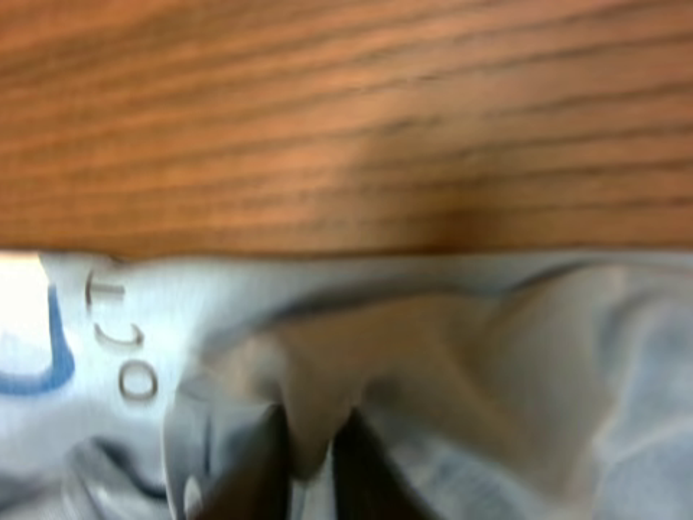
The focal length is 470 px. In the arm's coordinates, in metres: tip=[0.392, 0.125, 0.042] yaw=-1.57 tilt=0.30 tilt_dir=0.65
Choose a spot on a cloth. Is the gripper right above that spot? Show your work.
Cloth: at (556, 377)
Spot straight below the gripper: (339, 346)
Offset right in the picture ≈ 0.061 m
Offset up in the picture ≈ -0.004 m
Picture right, in the arm's axes = (cos(yaw), sin(yaw)) = (cos(-1.57), sin(-1.57)) = (0.001, -1.000)
Picture up, in the arm's axes = (-sin(yaw), cos(yaw)) = (1.000, 0.001)
Move = offset right × picture right + offset up × picture up = 0.061 × (0.001, -1.000) + (-0.004) × (1.000, 0.001) = (-0.004, -0.061) m
Goal = tip + move = (0.392, 0.125) + (-0.004, -0.061) = (0.388, 0.064) m
Length of the move = √((-0.004)² + (-0.061)²) = 0.061 m
Lined up (within 0.02 m)? 0.061 ≥ 0.02, so no
